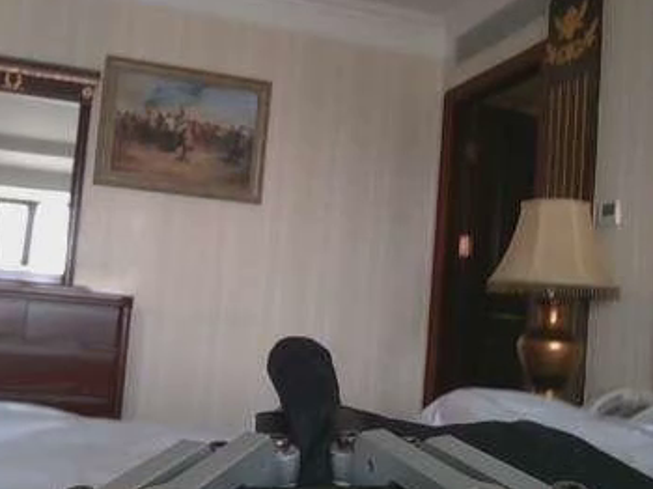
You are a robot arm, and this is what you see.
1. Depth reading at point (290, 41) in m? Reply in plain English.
It's roughly 3.70 meters from the lens.
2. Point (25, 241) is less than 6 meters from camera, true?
yep
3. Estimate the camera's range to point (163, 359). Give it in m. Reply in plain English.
Approximately 3.35 meters.
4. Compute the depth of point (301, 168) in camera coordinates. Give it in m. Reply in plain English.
Close to 3.67 meters.
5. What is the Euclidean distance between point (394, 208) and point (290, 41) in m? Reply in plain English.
Close to 0.99 meters.
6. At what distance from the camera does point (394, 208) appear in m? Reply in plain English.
Depth: 3.84 meters.
